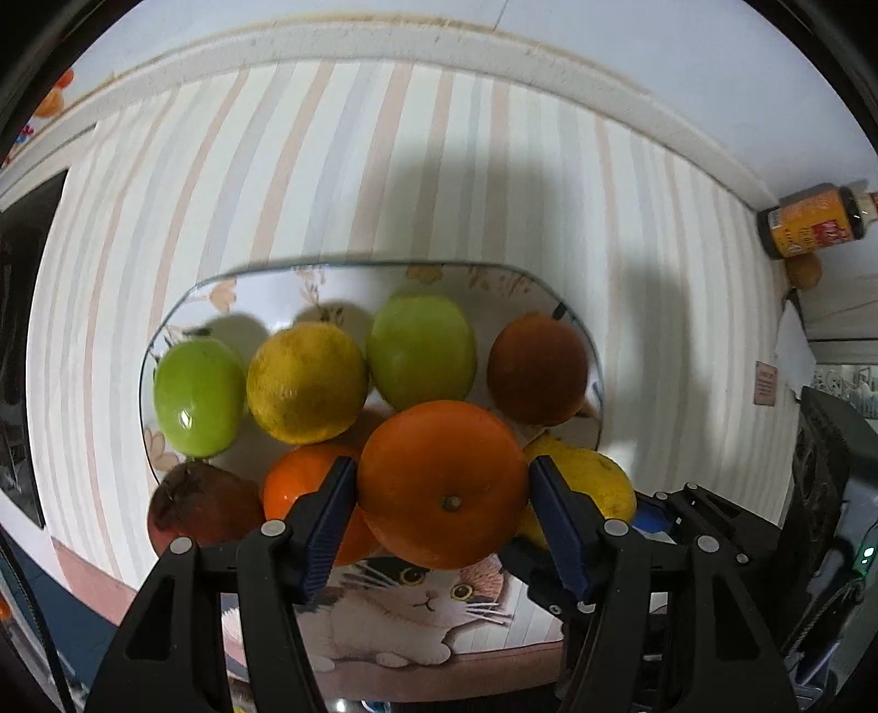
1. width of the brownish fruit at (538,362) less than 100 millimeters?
yes
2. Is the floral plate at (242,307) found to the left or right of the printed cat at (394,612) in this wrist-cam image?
left
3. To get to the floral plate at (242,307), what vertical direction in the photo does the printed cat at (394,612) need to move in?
up
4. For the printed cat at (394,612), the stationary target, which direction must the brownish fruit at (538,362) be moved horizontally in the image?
left
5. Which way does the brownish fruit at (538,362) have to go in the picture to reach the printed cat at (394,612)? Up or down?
down
